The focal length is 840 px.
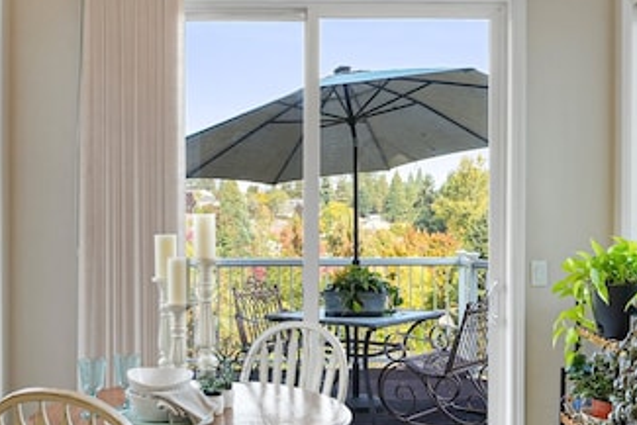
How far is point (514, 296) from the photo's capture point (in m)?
3.66

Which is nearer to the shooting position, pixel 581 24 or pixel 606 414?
pixel 606 414

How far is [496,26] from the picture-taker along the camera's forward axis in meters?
3.74

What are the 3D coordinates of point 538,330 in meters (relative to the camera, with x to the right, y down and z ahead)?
(0.97, 0.52, 3.69)

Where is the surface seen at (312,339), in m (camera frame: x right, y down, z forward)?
(-0.03, 0.54, 3.53)

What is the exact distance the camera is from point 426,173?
376 centimetres

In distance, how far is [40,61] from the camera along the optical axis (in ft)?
11.9

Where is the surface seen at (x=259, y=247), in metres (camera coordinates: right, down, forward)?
(-0.26, 0.16, 3.75)

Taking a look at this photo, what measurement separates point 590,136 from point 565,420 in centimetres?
123

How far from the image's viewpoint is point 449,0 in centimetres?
368

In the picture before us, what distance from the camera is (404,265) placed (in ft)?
12.4

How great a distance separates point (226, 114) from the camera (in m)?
3.74

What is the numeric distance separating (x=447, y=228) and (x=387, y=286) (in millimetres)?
381

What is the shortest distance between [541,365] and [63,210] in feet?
7.24

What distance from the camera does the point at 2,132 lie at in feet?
11.6

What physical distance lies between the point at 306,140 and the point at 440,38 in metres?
0.75

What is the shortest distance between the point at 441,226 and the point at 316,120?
74 cm

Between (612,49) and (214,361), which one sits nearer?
(214,361)

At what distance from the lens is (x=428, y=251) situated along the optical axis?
148 inches

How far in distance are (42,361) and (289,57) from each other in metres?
1.73
